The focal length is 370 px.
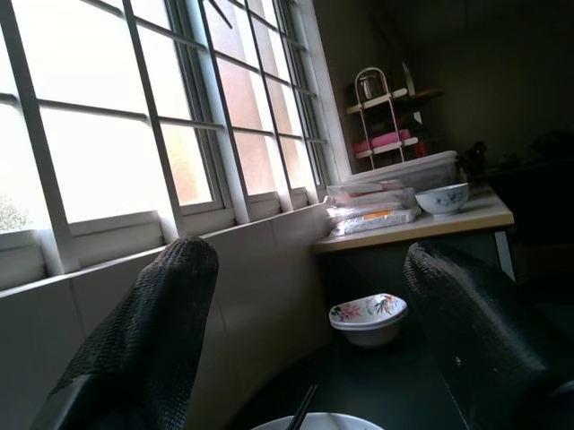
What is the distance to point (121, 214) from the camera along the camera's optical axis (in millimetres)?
528

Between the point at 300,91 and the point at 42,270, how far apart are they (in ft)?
3.115

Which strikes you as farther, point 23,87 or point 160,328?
point 23,87

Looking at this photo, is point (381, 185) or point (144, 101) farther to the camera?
point (381, 185)

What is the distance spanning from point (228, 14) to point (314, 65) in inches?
17.33

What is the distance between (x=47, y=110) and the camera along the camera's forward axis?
1.438 ft

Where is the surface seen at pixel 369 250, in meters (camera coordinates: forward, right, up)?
(0.811, 0.182, -0.080)

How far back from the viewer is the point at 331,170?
49.96 inches

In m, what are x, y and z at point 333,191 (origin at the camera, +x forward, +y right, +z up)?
(0.940, 0.116, 0.060)

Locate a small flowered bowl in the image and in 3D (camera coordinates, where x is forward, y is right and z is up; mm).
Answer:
(369, 314), at (697, 155, -193)

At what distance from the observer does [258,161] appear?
0.906 meters

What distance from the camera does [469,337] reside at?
0.069 meters

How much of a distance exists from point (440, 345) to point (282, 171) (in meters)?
0.865

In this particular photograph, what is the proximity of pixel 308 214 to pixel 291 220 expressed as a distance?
0.280ft

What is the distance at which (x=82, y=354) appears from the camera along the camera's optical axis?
0.199 feet

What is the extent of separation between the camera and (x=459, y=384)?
75 mm

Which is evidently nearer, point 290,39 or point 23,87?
point 23,87

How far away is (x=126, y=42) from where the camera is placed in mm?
572
